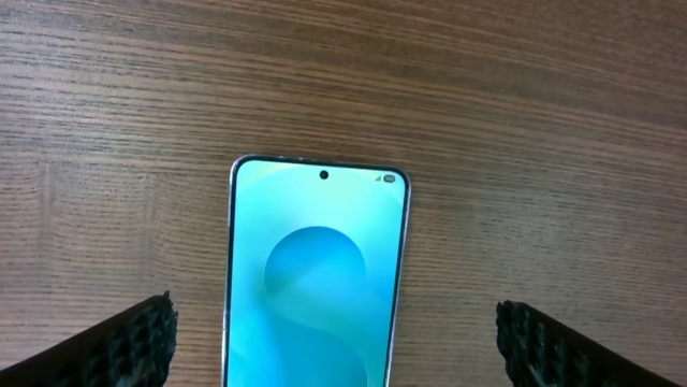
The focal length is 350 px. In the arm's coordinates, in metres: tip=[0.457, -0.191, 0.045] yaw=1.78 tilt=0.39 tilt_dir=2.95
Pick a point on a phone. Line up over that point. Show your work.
Phone: at (318, 211)
Where the gripper would land: (323, 265)
Gap right in the picture: about -0.002 m
Gap up in the picture: about 0.022 m
Picture right, in the arm's axes = (cos(yaw), sin(yaw)) = (cos(1.78), sin(1.78)) = (-0.208, 0.978)
Picture up, in the arm's axes = (-sin(yaw), cos(yaw)) = (-0.978, -0.208)
Move = gap right * picture right + gap up * picture up = -0.002 * (-0.208, 0.978) + 0.022 * (-0.978, -0.208) = (-0.021, -0.007) m
New position = tip + move = (0.457, -0.191) + (-0.021, -0.007) = (0.436, -0.198) m
Length of the move = sqrt((-0.021)^2 + (-0.007)^2) = 0.022 m
Already lined up (within 0.02 m)? 0.022 >= 0.02, so no
